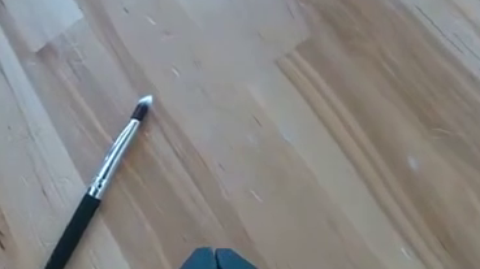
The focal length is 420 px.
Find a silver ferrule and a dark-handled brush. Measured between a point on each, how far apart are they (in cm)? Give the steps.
Silver ferrule: at (117, 150), depth ≈ 19.5 cm
Dark-handled brush: at (83, 215), depth ≈ 19.2 cm
Offset across the image ≈ 3.3 cm
Depth offset = 19.5 − 19.2 = 0.3 cm
Total distance = √(offset across the image² + depth offset²) = √(3.3² + 0.3²) = 3.3 cm
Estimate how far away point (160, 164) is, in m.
0.193
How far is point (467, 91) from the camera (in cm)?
16.7
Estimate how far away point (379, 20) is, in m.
0.184
